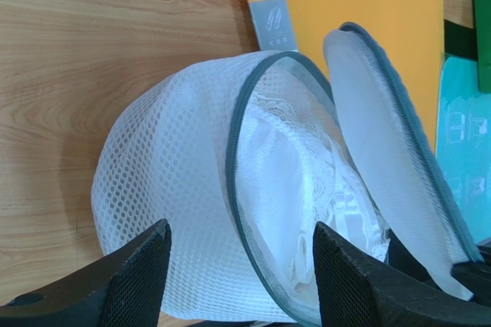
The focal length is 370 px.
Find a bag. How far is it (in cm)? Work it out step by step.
Location: (253, 151)
Endpoints: (100, 243), (432, 154)
Size in pixels = √((432 - 100)² + (243 - 154)²) = 344 px
Physical size ≈ 17.1 cm
Distance from the camera = focal length × physical size / size in pixels = 370 × 17.1 / 344 = 18.4 cm
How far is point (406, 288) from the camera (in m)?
0.08
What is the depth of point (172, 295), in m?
0.21
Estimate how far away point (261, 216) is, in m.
0.19
